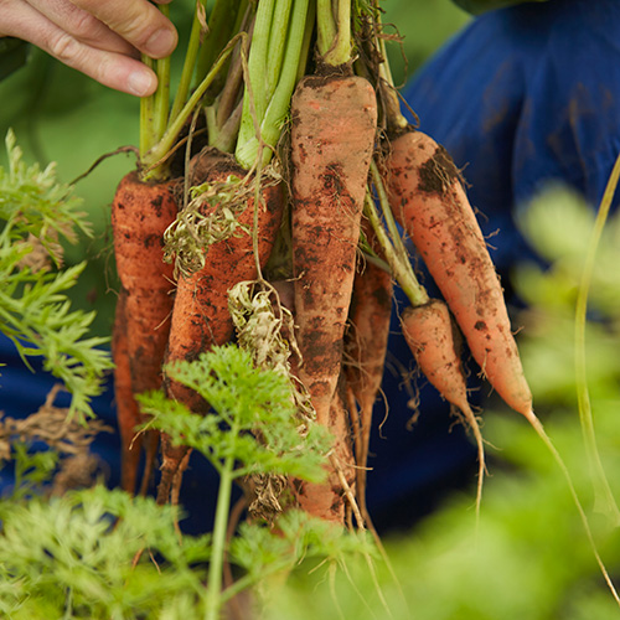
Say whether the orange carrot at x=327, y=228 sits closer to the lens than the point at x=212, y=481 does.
Yes.
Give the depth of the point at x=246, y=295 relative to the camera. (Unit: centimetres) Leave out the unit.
39.1
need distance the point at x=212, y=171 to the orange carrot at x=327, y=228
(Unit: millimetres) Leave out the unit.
57
